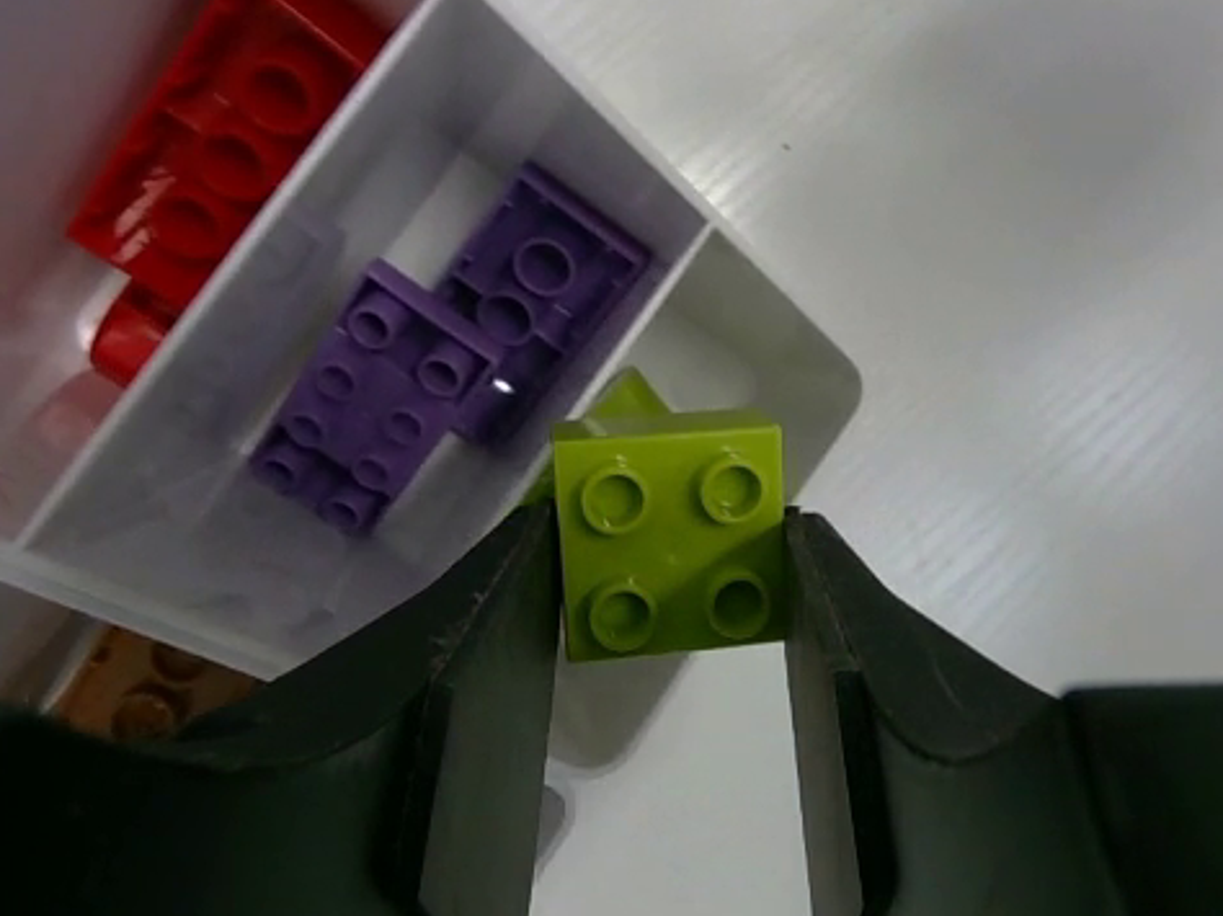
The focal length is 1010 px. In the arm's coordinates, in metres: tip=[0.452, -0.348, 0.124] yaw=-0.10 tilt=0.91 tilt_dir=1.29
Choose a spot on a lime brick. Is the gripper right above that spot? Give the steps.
Lime brick: pixel (666, 499)
Spot straight below the gripper: (673, 529)
Offset right in the picture ≈ -0.003 m
Offset up in the picture ≈ 0.006 m
Picture right, in the arm's axes = (cos(yaw), sin(yaw)) = (cos(-0.10), sin(-0.10)) = (0.995, -0.100)
Picture up, in the arm's axes = (-sin(yaw), cos(yaw)) = (0.100, 0.995)
Move = offset right × picture right + offset up × picture up = -0.003 × (0.995, -0.100) + 0.006 × (0.100, 0.995) = (-0.002, 0.006) m
Goal = tip + move = (0.452, -0.348) + (-0.002, 0.006) = (0.450, -0.342) m
Distance to move = √((-0.002)² + 0.006²) = 0.006 m
Lined up (within 0.02 m)? 0.006 < 0.02, so yes
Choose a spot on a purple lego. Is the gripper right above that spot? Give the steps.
Purple lego: pixel (390, 375)
Spot straight below the gripper: (673, 529)
Offset right in the picture ≈ -0.046 m
Offset up in the picture ≈ 0.027 m
Picture right, in the arm's axes = (cos(yaw), sin(yaw)) = (cos(-0.10), sin(-0.10)) = (0.995, -0.100)
Picture up, in the arm's axes = (-sin(yaw), cos(yaw)) = (0.100, 0.995)
Move = offset right × picture right + offset up × picture up = -0.046 × (0.995, -0.100) + 0.027 × (0.100, 0.995) = (-0.043, 0.031) m
Goal = tip + move = (0.452, -0.348) + (-0.043, 0.031) = (0.409, -0.317) m
Distance to move = √((-0.043)² + 0.031²) = 0.053 m
Lined up (within 0.02 m)? 0.053 ≥ 0.02, so no
